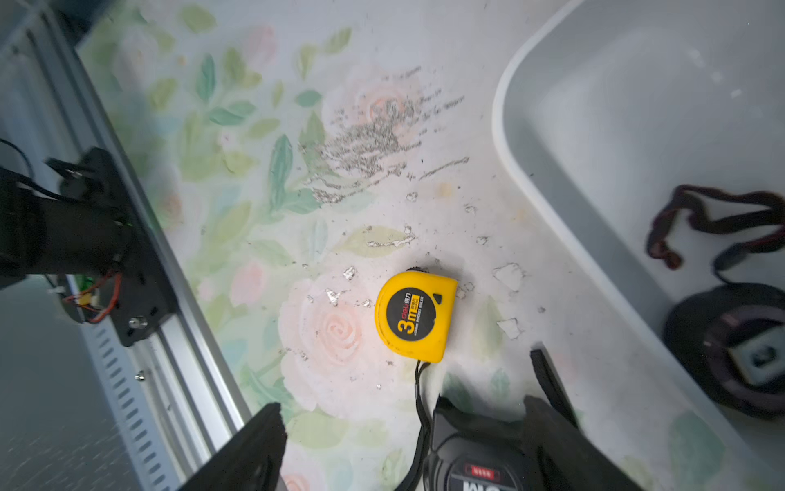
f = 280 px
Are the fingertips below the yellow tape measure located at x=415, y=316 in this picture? Yes.
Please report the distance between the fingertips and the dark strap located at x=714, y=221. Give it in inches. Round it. 9 inches in a straight line.
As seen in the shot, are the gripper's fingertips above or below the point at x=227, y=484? The gripper's fingertips appear above the point at x=227, y=484 in the shot.
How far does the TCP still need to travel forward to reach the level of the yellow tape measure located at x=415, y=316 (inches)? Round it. 4 inches.
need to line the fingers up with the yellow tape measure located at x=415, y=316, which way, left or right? Right, that's it.
